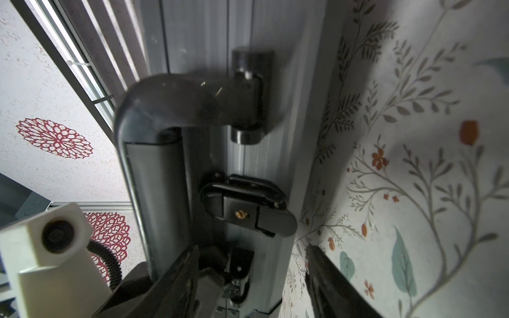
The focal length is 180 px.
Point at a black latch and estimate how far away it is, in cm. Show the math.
Position in the image: (246, 201)
Endpoints: (202, 186), (294, 217)
Span in pixels = √((294 − 202)² + (217 − 186)²) = 97 px
Physical span ≈ 5.5 cm
Depth = focal length × physical span ÷ span in pixels = 180 × 5.5 ÷ 97 = 10.2 cm
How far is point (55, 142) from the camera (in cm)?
55.1
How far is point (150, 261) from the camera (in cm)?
10.6
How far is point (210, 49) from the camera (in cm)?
8.4
